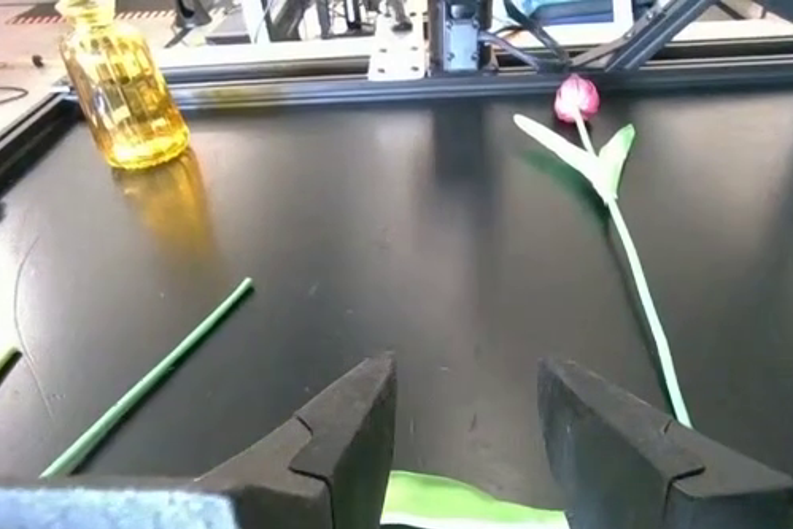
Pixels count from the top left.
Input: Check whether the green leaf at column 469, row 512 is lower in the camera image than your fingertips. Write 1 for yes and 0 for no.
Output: 1.
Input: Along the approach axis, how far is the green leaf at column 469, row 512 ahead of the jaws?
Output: About 38 millimeters along the axis.
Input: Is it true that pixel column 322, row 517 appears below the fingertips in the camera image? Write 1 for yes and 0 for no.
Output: 1.
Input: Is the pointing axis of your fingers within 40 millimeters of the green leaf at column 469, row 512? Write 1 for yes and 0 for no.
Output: 0
